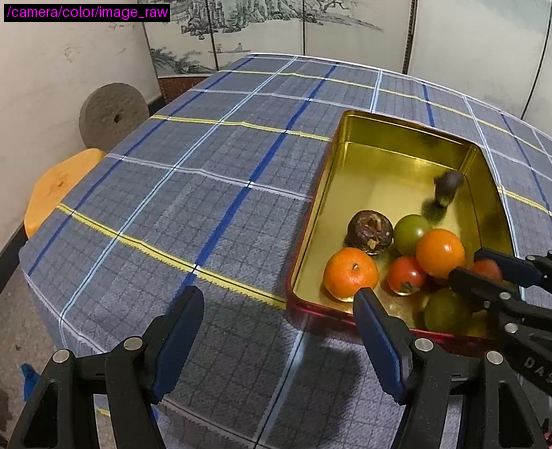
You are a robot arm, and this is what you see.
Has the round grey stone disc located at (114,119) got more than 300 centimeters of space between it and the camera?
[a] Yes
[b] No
b

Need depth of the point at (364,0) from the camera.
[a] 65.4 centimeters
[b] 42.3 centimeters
a

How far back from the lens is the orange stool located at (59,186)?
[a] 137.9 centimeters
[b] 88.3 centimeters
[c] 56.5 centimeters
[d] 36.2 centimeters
c

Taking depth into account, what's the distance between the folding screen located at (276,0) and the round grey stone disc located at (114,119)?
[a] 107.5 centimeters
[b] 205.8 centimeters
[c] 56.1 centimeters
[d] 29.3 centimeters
a

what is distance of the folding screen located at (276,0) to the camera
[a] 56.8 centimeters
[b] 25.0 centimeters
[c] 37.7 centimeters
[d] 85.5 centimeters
d

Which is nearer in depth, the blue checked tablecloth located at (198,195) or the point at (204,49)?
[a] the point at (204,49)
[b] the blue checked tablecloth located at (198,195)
b

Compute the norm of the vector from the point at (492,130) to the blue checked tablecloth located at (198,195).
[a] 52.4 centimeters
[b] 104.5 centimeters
a

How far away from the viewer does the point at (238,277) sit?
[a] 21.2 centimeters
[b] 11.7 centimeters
a

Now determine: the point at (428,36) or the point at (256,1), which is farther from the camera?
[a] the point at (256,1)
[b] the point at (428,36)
a

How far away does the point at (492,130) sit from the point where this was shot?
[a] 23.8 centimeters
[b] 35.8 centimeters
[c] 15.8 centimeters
b

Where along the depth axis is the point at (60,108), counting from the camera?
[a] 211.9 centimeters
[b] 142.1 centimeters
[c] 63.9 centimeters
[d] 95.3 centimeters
d

